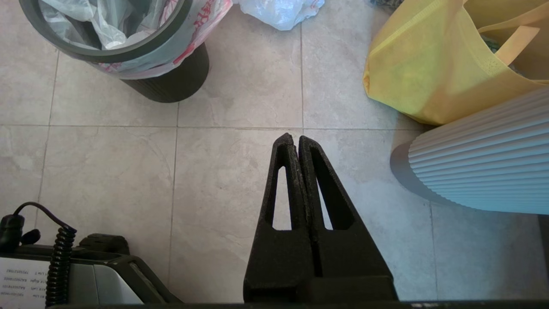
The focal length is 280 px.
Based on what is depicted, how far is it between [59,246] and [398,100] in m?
0.636

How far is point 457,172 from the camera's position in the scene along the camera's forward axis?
0.409 meters

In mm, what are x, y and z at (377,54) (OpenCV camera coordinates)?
(223, -220, 595)

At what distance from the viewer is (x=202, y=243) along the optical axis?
2.030ft

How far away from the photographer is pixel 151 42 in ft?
1.342

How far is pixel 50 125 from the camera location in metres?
0.649

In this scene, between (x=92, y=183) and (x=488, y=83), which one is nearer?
(x=488, y=83)

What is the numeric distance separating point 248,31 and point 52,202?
61.5 centimetres

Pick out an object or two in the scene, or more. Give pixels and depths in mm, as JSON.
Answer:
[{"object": "bin", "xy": [172, 82], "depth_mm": 564}]

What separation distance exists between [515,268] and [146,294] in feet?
2.517

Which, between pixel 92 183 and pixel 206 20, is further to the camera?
pixel 92 183

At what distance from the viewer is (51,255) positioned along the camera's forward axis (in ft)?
1.189

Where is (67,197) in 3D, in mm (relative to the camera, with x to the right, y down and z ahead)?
(-474, 96, 624)

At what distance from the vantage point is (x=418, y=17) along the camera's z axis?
472 millimetres

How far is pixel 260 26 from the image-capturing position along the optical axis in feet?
2.284

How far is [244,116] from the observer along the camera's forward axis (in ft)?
2.190

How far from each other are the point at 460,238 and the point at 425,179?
0.775ft
